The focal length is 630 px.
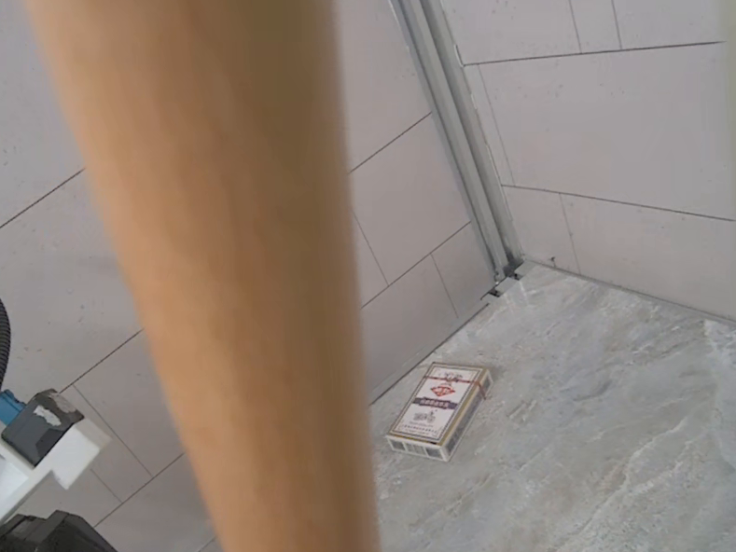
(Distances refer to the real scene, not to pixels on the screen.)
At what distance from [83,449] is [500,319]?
17.21 inches

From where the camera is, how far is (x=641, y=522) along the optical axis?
0.401 meters

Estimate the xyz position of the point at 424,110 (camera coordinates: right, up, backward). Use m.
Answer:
(0.054, 0.148, -0.659)

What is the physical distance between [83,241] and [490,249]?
1.364ft

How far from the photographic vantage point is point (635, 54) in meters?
0.463

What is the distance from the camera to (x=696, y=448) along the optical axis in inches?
16.86

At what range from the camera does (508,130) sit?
0.620 m

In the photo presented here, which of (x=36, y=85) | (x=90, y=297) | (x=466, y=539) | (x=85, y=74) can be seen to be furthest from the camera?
(x=90, y=297)

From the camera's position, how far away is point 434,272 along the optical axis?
2.305ft

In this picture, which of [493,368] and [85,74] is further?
[493,368]

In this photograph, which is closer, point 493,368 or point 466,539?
point 466,539

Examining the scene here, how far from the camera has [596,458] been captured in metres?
0.457

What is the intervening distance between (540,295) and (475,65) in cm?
21.4

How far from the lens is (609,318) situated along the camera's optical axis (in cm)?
57.1

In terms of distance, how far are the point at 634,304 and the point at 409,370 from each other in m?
0.223

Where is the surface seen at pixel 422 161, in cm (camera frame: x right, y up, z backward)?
(5.3, 10.3, -67.0)

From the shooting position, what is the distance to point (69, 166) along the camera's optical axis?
532 mm

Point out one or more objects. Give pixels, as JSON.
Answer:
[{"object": "ribbed black cable", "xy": [5, 355]}]
